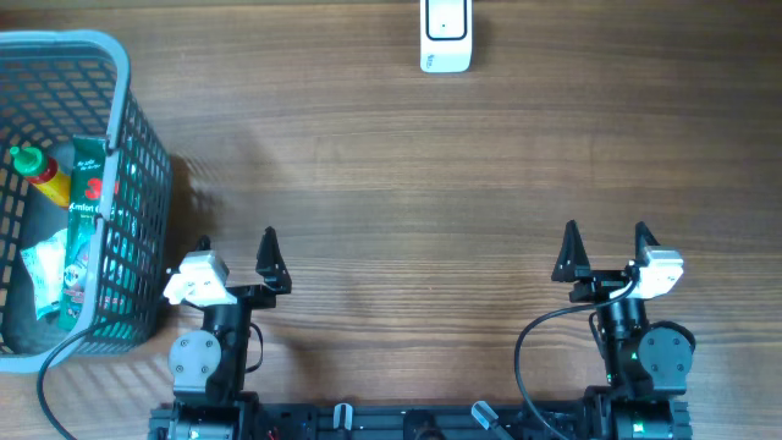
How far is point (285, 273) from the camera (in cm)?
73.3
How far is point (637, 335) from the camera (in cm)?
60.4
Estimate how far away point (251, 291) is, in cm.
67.6
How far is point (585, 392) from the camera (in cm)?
73.3
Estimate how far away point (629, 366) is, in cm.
61.2
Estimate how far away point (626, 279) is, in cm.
67.6
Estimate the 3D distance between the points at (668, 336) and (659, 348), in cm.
1.8
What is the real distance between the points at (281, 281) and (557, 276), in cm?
35.2
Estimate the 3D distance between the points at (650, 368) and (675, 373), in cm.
2.5
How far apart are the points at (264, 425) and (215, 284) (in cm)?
20.3
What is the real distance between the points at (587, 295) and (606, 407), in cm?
13.2
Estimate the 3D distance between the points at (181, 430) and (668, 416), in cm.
55.0
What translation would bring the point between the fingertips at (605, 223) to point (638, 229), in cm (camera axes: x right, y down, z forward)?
4.7, 0.8, 0.7
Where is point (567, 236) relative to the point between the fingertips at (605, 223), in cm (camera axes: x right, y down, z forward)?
-5.3, 1.7, -1.0
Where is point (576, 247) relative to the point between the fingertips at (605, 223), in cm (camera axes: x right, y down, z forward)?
-5.4, 3.0, -4.5
